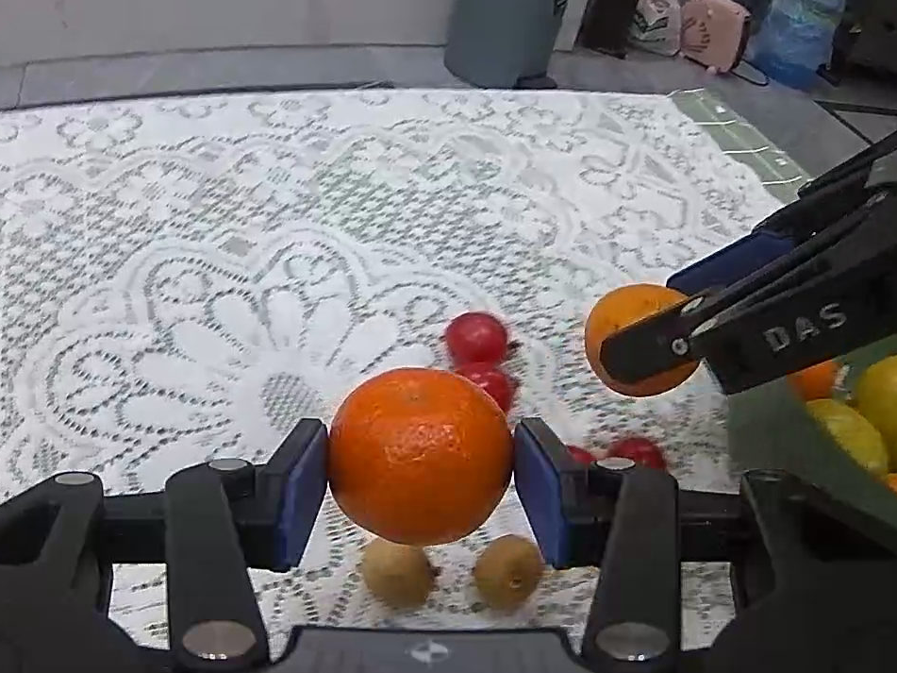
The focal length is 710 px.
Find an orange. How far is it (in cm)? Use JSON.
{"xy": [422, 448], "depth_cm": 13.6}
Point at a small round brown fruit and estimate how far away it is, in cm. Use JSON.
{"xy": [510, 568], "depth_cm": 23.6}
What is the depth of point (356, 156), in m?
0.47
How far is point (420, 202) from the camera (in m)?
0.44
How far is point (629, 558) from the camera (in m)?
0.08
